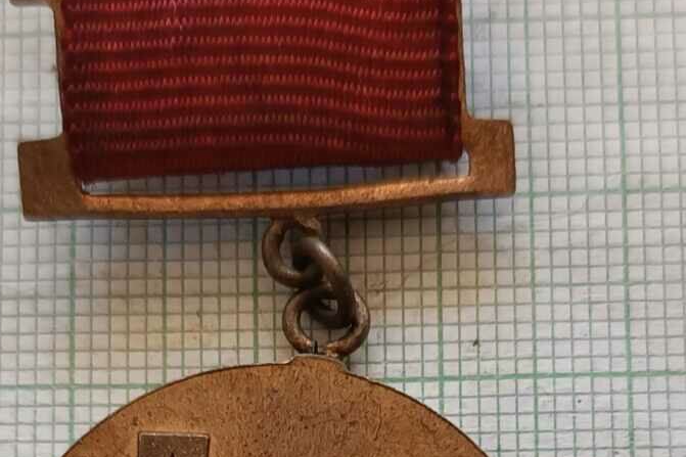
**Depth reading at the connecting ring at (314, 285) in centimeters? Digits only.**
11.2

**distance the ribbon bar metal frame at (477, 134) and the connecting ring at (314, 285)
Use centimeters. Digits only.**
1.2

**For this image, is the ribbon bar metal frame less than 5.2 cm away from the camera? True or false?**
false

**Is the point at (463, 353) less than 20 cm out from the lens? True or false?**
true

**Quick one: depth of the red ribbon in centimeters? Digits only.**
10.9

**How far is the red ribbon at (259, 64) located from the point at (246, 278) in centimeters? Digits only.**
1.2

